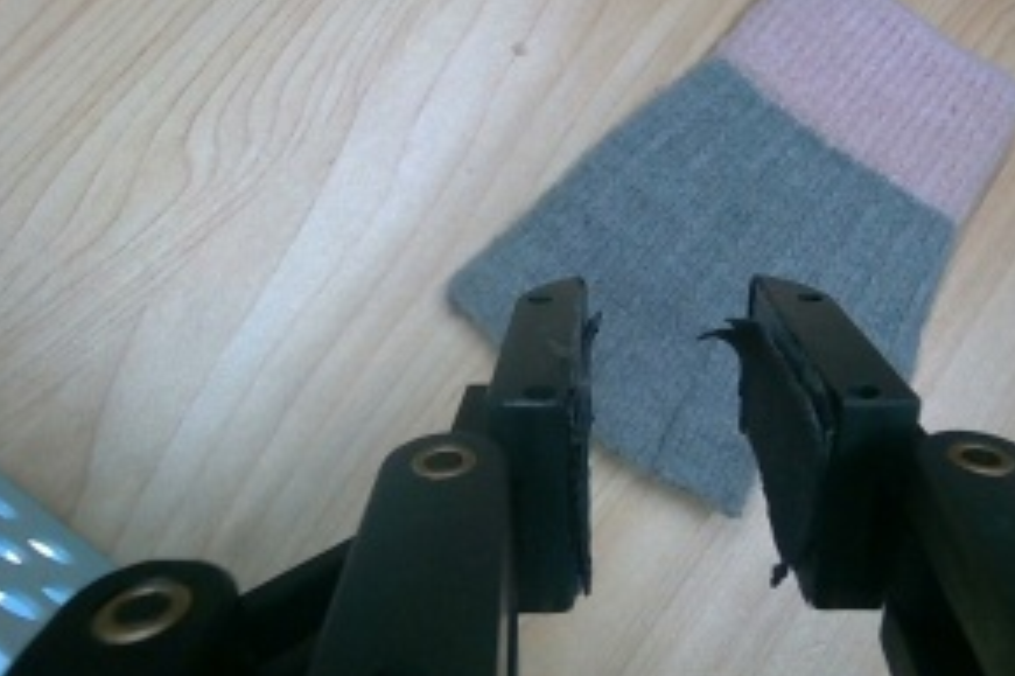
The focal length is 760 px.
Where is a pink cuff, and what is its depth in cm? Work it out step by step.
Position in the image: (901, 99)
Opposite edges: (761, 0), (1000, 165)
Apparent size = sqrt((1000 - 761)^2 + (165 - 0)^2) = 290 px
Physical size: about 8.8 cm
Depth = focal length * physical size / apparent size = 760 * 8.8 / 290 = 23.1 cm
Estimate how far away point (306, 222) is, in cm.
19.7
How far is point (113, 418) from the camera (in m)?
0.179
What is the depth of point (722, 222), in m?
0.208
